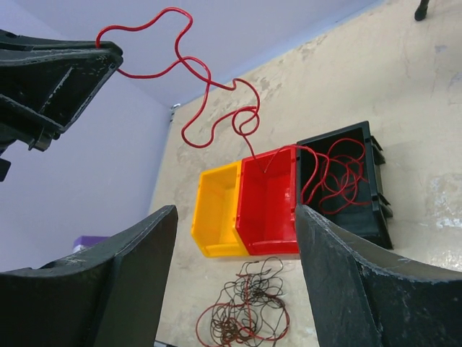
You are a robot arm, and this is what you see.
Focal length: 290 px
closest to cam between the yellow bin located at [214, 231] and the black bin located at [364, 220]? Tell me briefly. The closer one is the black bin.
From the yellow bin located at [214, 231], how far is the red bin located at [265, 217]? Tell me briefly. The distance is about 12.5 cm.
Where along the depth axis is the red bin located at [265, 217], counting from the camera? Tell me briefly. Close to 56.7 cm.
